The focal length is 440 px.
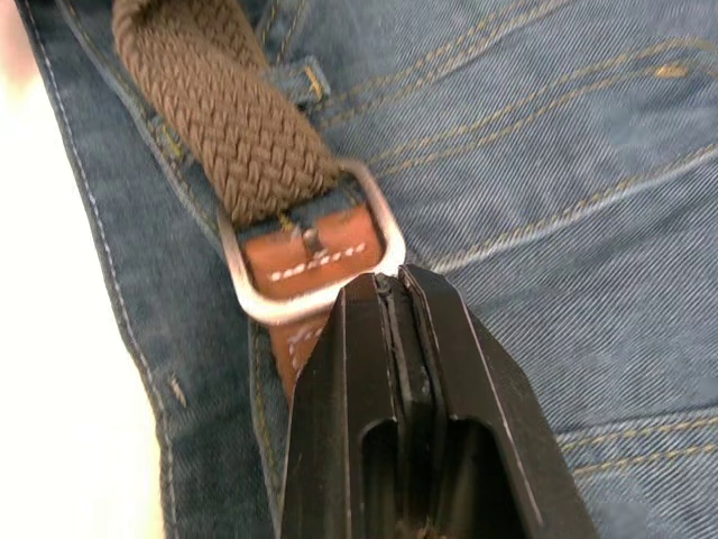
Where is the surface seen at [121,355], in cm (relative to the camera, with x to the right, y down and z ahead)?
(-6.3, 2.4, 11.6)

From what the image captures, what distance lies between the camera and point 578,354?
112 mm

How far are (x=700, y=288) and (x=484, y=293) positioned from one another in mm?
59

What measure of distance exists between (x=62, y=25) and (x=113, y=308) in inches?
4.65

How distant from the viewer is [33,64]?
15.6cm

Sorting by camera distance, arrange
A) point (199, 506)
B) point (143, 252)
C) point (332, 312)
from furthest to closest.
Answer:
point (143, 252), point (199, 506), point (332, 312)

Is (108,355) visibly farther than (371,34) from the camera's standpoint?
No

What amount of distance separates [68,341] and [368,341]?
3.81 inches

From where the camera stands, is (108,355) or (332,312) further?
(108,355)

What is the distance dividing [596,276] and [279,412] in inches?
3.55

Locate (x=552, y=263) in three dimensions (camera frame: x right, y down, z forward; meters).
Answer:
(0.053, -0.001, 0.121)

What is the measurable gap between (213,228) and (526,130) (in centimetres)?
9.9

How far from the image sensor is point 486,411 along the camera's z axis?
5.7 centimetres

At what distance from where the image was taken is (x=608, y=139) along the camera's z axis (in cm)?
13.4

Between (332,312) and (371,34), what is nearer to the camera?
(332,312)

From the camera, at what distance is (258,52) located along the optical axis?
0.137m

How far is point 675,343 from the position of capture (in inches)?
4.48

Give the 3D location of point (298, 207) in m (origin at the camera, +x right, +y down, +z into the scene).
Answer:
(-0.017, -0.016, 0.119)

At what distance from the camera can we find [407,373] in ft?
0.209

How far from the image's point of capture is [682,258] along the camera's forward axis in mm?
122

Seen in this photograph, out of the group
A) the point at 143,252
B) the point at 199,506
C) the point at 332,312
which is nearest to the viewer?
the point at 332,312

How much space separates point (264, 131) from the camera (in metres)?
0.115
